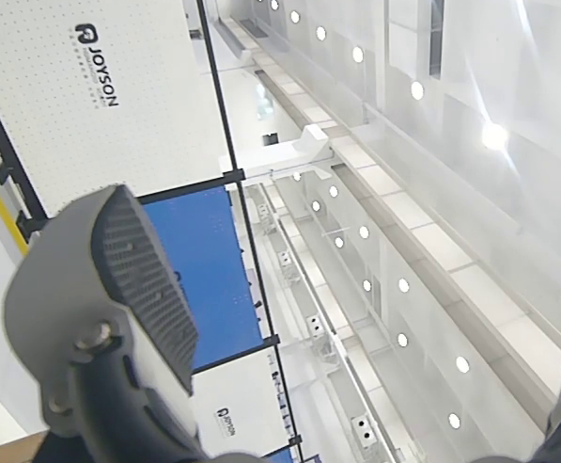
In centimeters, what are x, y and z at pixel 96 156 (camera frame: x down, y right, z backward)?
(-37.6, -90.9, -239.0)

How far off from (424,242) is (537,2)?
326.1 cm

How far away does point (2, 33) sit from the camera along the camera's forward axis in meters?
2.04

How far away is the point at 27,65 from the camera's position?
2115mm

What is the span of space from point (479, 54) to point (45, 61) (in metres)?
4.47

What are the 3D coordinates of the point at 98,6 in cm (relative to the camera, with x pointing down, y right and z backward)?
(-99.6, -80.8, -205.9)

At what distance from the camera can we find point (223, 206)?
2761mm

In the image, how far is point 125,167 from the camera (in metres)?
2.46

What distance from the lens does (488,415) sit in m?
5.24

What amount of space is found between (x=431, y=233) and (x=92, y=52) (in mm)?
5049

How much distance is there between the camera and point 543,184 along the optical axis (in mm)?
4571

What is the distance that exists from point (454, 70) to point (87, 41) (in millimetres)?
4517

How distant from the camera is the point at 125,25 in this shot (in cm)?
211.6

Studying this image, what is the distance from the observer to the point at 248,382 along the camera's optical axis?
11.977ft

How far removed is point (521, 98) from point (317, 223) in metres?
4.65

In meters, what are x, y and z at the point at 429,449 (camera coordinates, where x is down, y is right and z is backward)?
(2.985, 2.018, -6.046)

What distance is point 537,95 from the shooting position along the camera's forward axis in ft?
14.13
